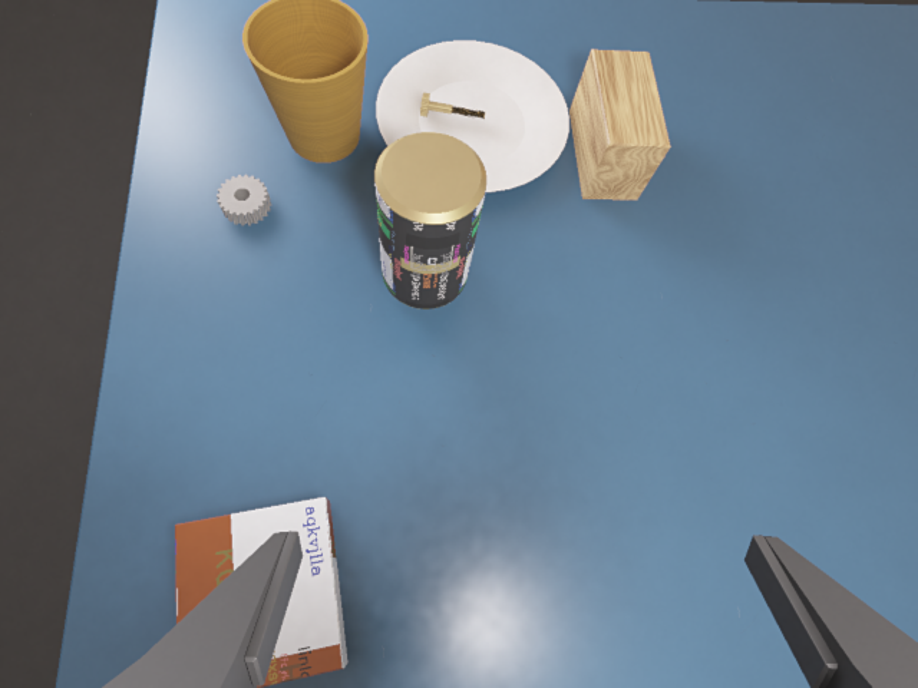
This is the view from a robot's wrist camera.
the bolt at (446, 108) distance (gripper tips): 43.9 cm
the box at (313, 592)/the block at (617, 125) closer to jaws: the box
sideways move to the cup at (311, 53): left: 13.4 cm
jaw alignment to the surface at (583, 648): right: 6.3 cm / down: 24.3 cm
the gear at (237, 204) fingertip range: 39.3 cm
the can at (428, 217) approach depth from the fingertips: 22.9 cm
